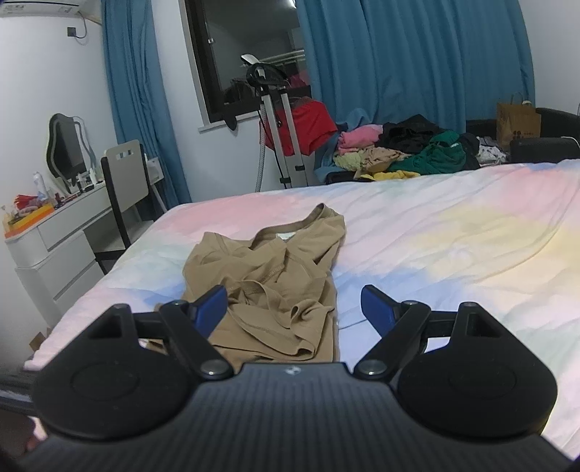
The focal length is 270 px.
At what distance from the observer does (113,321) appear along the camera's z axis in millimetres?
71

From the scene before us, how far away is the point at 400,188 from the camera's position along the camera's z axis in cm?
58.3

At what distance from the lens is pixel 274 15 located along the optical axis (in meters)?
1.455

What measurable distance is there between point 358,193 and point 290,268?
1.062 feet

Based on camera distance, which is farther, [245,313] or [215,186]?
[215,186]

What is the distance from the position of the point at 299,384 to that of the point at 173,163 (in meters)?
2.062

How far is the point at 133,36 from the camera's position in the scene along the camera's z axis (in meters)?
1.352

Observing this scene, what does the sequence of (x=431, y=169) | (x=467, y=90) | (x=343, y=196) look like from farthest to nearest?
(x=467, y=90) > (x=431, y=169) > (x=343, y=196)

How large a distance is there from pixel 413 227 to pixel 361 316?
21.9 centimetres

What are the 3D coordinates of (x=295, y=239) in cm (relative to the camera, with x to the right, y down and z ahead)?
(0.2, 2.1, 43.2)

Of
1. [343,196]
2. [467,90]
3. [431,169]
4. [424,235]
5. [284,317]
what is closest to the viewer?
[284,317]

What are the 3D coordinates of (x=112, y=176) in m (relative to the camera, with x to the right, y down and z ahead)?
(-0.942, -0.258, 1.146)

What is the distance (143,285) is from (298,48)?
174.8 centimetres

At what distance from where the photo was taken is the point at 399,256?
0.383 m

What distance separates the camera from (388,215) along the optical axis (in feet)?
1.623

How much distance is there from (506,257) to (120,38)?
2.481 meters

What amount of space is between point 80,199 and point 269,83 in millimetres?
1098

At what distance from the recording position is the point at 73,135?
126.6 cm

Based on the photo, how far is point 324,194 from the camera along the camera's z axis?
648 mm

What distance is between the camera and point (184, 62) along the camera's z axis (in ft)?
5.125

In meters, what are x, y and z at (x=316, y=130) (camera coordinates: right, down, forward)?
(0.113, -0.488, 1.313)

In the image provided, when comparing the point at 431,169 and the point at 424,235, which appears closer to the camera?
the point at 424,235
